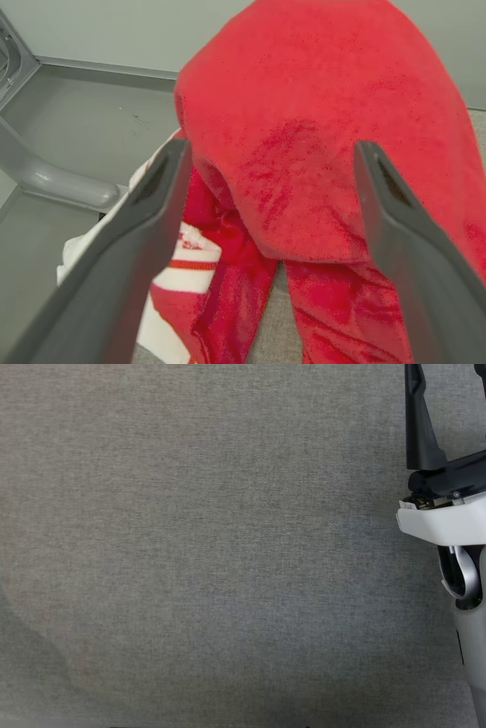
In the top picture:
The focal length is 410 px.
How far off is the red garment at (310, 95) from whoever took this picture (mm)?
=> 142 millimetres.
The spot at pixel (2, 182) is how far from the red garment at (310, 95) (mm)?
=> 574 millimetres.
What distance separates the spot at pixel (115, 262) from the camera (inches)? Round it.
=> 3 inches.
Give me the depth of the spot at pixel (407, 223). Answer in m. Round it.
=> 0.08 metres.
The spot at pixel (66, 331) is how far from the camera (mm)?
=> 63 millimetres.
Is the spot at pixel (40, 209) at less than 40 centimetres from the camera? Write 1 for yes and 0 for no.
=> 0
